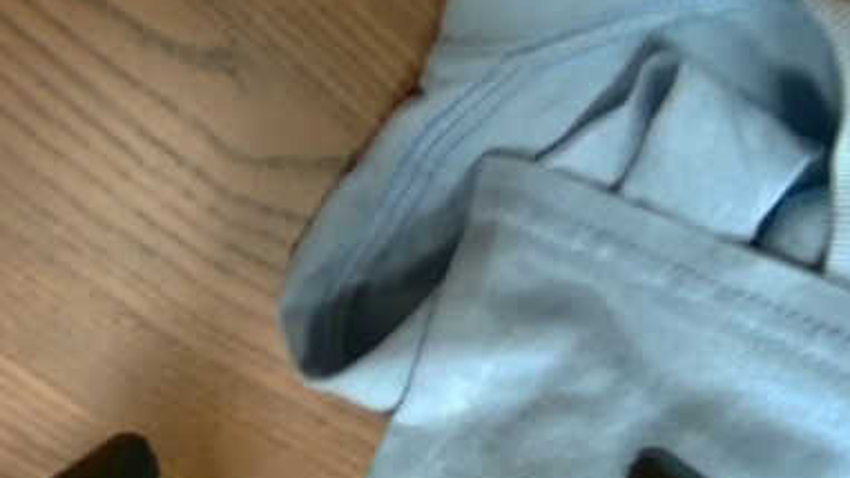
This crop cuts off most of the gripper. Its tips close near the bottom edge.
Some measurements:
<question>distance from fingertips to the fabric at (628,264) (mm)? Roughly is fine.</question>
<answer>83</answer>
